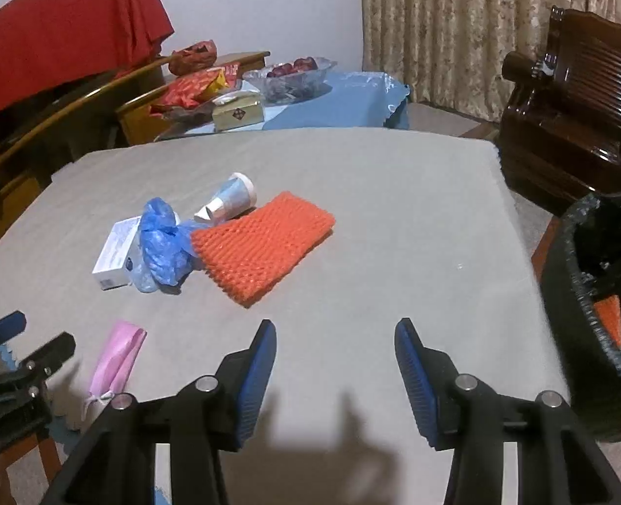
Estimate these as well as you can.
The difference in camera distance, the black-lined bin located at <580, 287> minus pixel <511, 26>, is -38.9 inches.
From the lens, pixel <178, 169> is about 21.4 inches away.
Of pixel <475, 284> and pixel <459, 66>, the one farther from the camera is pixel <459, 66>.
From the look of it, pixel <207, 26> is 54.8 inches from the camera.
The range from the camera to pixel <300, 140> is 21.1 inches.
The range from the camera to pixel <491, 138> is 61.3 inches.
